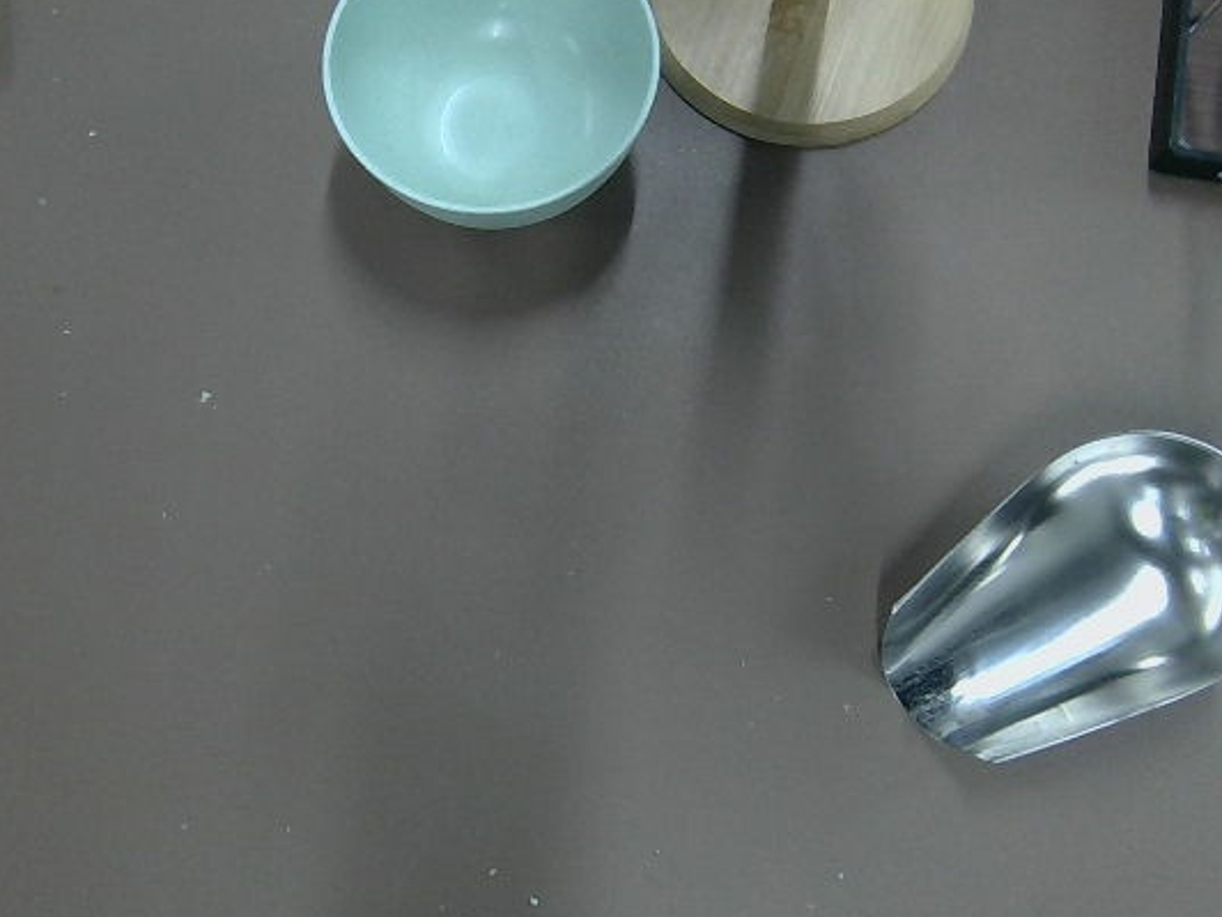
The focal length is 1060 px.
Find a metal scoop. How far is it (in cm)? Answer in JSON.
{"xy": [1092, 596], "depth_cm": 40.4}
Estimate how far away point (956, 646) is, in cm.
40.7
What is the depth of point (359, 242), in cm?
46.9
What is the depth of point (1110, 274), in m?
0.457
